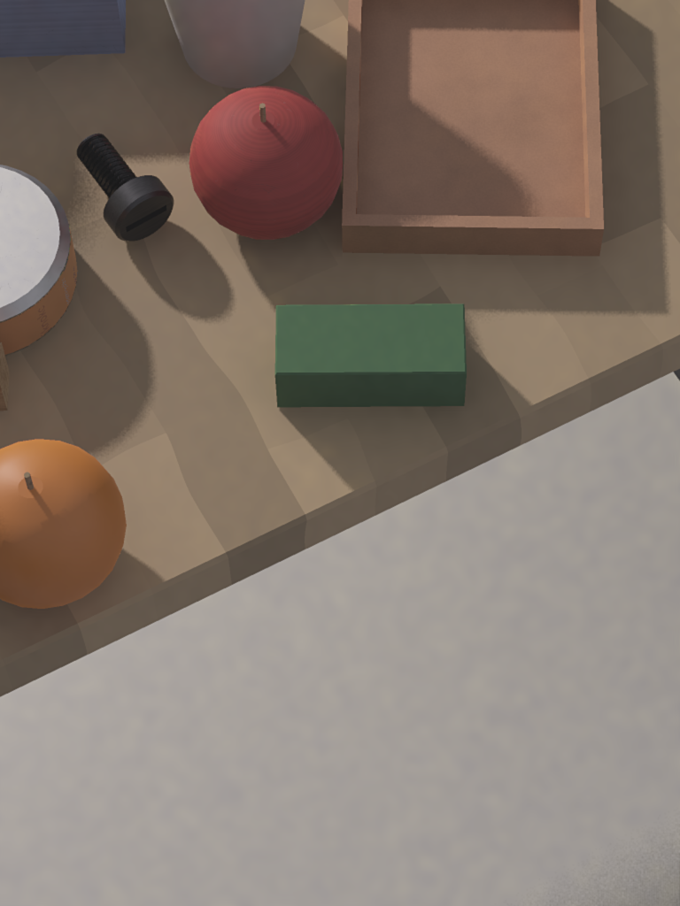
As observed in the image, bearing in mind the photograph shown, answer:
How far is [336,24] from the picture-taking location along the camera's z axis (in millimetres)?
1076

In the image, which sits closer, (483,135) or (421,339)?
(421,339)

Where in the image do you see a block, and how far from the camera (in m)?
[370, 355], 0.956 m

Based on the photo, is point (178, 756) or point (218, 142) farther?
point (178, 756)

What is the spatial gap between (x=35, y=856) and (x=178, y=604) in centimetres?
77.0

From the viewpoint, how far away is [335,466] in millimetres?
963

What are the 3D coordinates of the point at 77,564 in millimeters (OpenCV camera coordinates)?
(-102, 43, 892)

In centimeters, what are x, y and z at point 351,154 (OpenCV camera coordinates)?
(0.5, -13.2, 101.4)

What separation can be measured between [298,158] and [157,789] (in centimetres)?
82.7

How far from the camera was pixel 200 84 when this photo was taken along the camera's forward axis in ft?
3.478

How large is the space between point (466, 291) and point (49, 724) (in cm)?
81.9

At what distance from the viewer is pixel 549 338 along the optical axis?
992mm

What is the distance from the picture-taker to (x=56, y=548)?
88.6 cm

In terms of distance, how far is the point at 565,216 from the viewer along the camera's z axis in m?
1.019

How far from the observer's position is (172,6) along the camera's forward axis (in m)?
1.016

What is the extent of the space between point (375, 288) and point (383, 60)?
0.406ft

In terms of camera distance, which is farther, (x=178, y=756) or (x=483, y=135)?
(x=178, y=756)

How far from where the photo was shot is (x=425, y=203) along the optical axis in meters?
1.023
